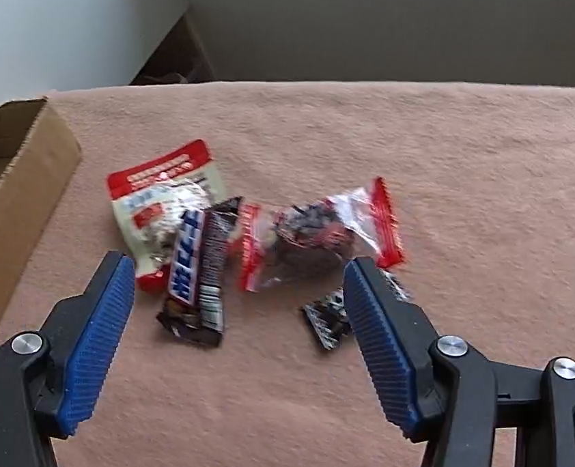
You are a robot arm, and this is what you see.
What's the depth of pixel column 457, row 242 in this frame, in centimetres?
21.6
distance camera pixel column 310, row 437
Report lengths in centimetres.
18.1
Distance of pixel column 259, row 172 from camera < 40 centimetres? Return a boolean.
true
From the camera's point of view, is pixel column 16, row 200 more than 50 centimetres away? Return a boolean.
false
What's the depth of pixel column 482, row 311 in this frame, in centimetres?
19.3
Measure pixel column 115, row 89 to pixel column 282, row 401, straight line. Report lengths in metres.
0.331
